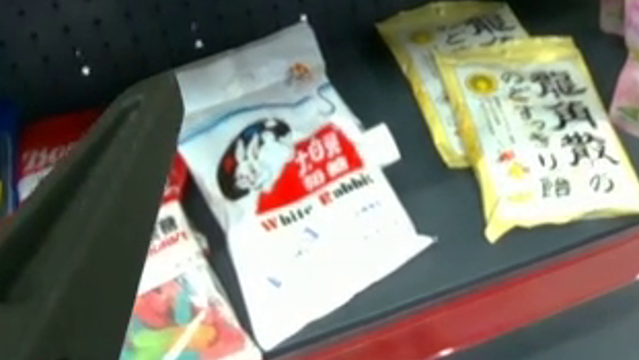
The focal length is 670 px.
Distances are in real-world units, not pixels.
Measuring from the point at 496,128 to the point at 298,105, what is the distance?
0.510 feet

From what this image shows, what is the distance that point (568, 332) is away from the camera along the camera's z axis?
853 millimetres

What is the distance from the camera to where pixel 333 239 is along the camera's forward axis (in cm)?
47.4

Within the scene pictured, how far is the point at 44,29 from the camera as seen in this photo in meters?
0.554

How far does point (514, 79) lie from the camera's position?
555 millimetres

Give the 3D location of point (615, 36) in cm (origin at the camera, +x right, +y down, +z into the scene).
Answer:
(28.1, -13.6, 60.8)

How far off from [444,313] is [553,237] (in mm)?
99

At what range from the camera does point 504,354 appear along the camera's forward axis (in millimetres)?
841

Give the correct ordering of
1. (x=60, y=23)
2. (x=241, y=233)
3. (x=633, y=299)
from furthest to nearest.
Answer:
(x=633, y=299)
(x=60, y=23)
(x=241, y=233)

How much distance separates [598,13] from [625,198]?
9.13 inches

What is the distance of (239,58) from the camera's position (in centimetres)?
53.1

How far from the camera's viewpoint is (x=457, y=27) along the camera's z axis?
2.001 ft

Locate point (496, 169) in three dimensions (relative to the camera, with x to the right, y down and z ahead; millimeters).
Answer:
(134, -7, 501)

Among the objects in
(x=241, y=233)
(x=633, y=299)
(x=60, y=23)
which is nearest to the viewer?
(x=241, y=233)

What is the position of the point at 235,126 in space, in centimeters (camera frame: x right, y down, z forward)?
(-6.2, -4.0, 51.1)

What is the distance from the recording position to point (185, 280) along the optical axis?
46.2 centimetres

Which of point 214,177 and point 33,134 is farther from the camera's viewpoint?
point 33,134

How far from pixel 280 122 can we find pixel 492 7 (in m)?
0.269

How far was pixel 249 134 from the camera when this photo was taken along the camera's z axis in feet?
1.663

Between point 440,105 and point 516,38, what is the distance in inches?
4.38

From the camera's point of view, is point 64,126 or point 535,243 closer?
point 535,243

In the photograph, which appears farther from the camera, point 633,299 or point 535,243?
point 633,299

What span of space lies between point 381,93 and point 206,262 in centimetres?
22.0
